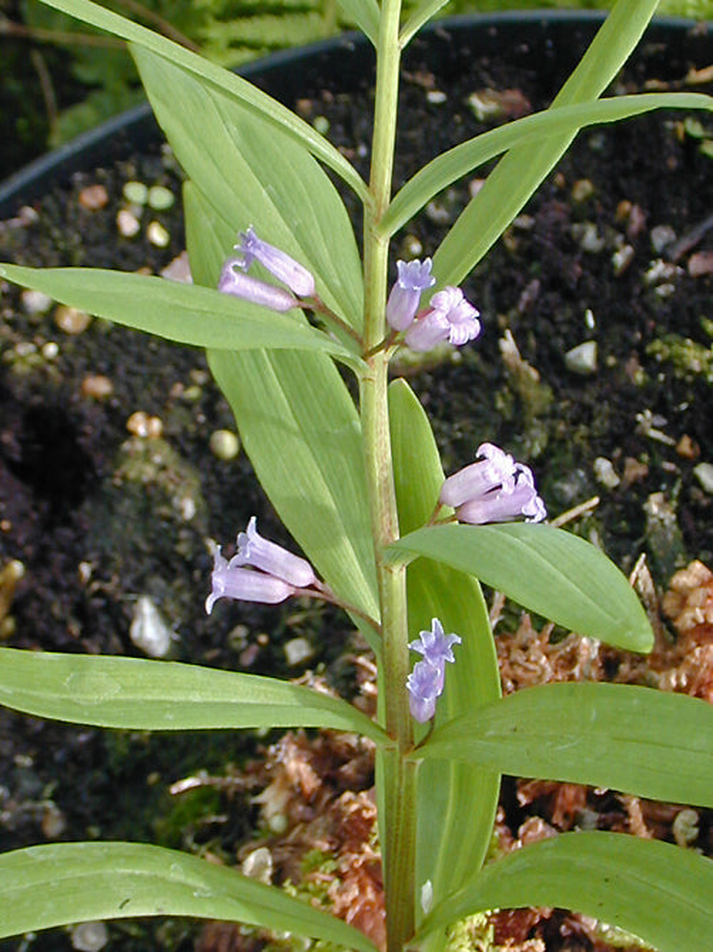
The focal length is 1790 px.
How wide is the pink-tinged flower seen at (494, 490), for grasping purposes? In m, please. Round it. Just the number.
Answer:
0.01
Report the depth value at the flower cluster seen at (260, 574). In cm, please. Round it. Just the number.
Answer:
24
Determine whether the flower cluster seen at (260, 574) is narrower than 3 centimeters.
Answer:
Yes
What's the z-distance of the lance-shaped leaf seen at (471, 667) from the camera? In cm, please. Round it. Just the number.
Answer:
26
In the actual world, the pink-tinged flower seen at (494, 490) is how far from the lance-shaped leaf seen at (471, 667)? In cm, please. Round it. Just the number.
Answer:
4
